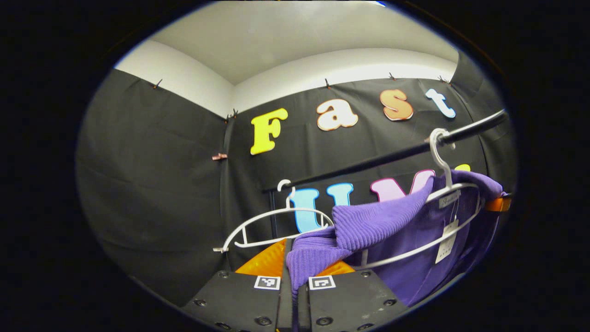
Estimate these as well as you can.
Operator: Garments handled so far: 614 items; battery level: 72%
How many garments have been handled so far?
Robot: 614 items have been handled so far.
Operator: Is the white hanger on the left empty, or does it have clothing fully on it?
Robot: Empty
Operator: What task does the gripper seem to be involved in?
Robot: It seems to be handling a purple piece of clothing at a hanging rail.
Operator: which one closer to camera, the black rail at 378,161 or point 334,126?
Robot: The black rail at 378,161
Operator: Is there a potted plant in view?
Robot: No, there isn't.
